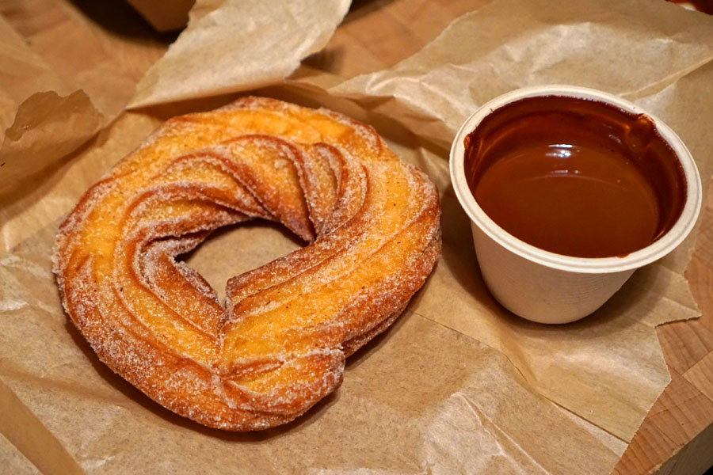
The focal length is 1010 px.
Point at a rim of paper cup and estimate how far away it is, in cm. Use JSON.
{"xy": [570, 260], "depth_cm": 27.7}
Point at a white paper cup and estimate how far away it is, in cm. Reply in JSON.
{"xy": [552, 271], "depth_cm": 28.1}
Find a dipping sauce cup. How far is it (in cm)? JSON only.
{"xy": [569, 197], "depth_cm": 29.8}
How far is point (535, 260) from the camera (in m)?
0.279
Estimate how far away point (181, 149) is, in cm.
33.6
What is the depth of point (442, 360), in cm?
30.3
